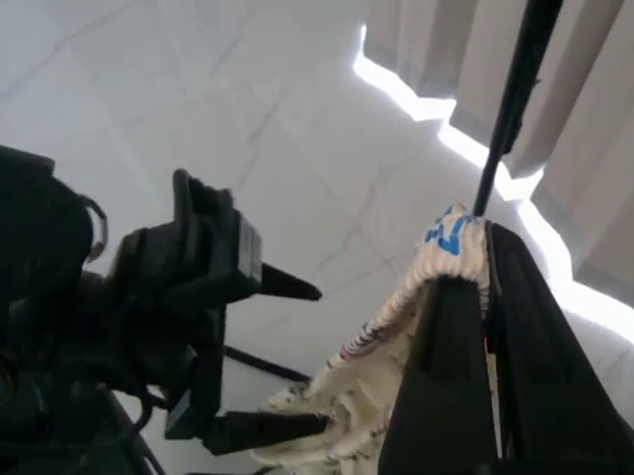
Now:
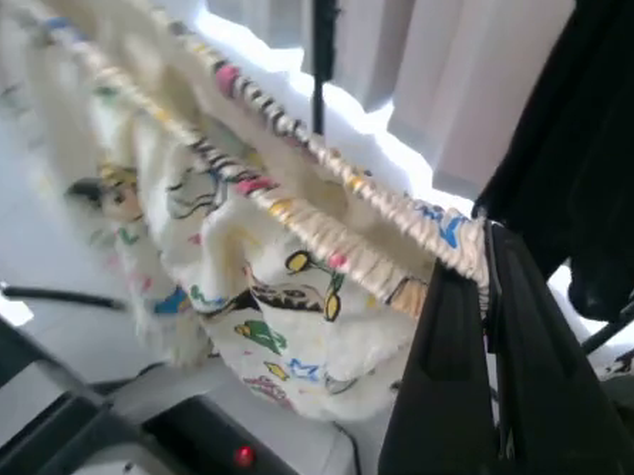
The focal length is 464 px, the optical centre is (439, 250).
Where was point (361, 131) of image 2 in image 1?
[505, 197]
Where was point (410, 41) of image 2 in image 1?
[580, 111]
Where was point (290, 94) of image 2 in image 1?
[438, 147]
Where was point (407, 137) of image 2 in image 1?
[549, 212]
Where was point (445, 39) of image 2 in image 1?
[627, 114]
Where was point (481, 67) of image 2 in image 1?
out of view
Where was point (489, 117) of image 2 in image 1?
out of view
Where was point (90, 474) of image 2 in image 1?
out of view
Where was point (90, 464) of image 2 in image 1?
out of view
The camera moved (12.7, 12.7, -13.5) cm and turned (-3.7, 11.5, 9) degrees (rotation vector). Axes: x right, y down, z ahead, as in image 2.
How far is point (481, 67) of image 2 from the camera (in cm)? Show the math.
Same point in image 1: out of view, so can't triangulate
Estimated depth ≈ 108.6 cm
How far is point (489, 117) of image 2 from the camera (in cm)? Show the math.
Same point in image 1: out of view, so can't triangulate
Estimated depth ≈ 114.7 cm
